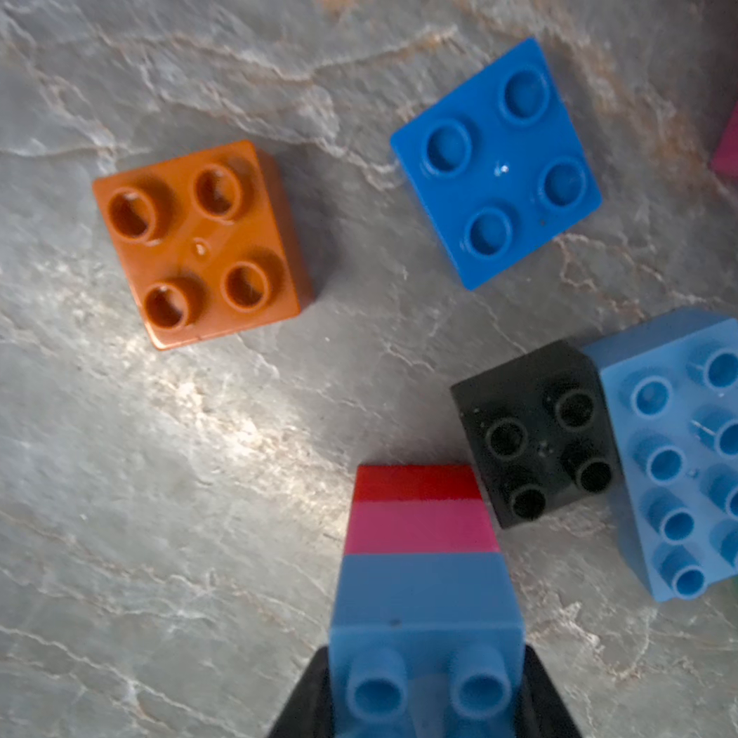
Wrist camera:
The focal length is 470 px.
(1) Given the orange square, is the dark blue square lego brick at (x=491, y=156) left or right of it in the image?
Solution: right
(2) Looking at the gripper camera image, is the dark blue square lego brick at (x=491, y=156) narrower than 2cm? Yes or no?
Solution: no
